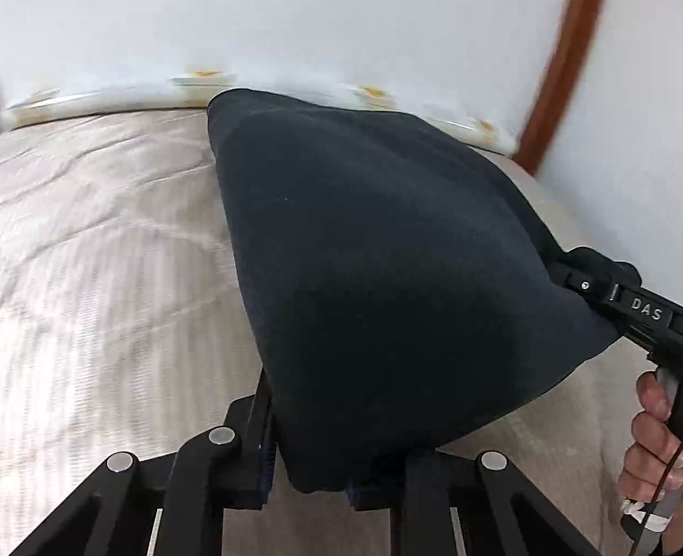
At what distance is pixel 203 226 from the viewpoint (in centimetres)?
23.2

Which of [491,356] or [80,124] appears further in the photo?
[80,124]

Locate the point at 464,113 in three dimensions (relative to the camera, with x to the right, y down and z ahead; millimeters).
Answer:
(231, -296, 531)

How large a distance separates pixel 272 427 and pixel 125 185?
24.6 centimetres

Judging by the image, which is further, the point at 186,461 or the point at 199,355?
the point at 199,355

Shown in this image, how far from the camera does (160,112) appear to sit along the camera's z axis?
0.342 meters

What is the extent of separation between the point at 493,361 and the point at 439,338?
0.96 inches

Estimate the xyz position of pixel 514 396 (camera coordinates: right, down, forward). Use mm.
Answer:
(64, 42, 106)

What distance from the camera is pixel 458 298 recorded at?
0.118m

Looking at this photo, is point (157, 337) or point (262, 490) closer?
point (262, 490)

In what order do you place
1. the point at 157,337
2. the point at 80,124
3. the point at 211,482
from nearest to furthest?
the point at 211,482
the point at 157,337
the point at 80,124

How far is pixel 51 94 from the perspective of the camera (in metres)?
0.275

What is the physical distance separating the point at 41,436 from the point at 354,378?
5.50 inches

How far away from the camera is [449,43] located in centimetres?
42.8

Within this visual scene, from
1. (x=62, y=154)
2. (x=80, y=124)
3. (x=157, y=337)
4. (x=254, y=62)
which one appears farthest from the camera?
(x=254, y=62)

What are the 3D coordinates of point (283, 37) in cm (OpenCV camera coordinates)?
(-6.7, -32.3, 36.2)

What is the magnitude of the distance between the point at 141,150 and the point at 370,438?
0.327 m

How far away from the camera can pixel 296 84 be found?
0.405 m

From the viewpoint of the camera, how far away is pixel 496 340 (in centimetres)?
11.3

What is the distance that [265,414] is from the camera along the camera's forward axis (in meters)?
0.087

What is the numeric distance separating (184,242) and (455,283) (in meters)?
0.180

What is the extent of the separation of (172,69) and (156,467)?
462 millimetres

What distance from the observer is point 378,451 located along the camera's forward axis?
3.33 inches
